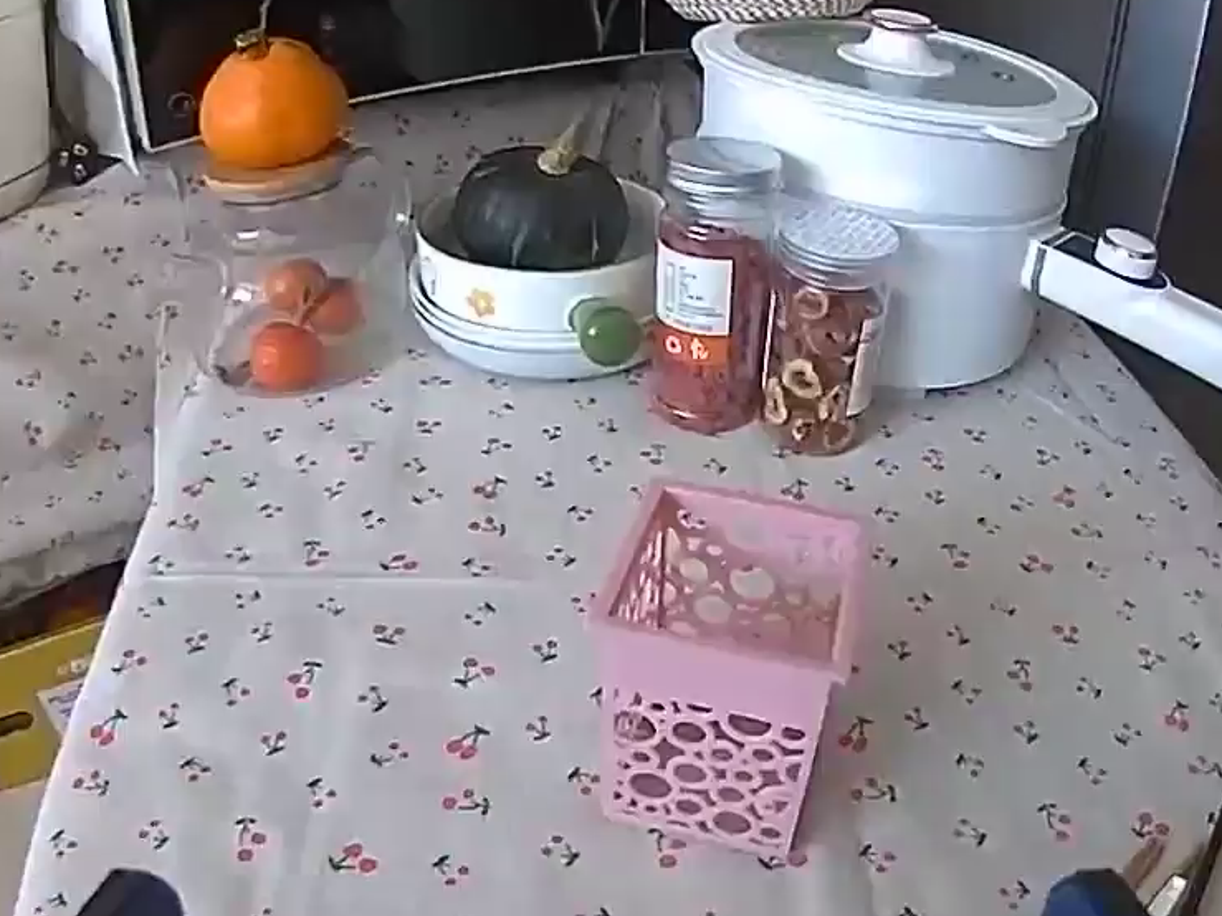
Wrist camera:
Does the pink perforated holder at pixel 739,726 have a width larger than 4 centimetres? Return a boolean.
True
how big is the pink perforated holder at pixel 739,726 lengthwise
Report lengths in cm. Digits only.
11.9
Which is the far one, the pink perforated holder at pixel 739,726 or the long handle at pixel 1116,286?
long handle
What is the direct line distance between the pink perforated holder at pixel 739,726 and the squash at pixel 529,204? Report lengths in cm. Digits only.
34.4
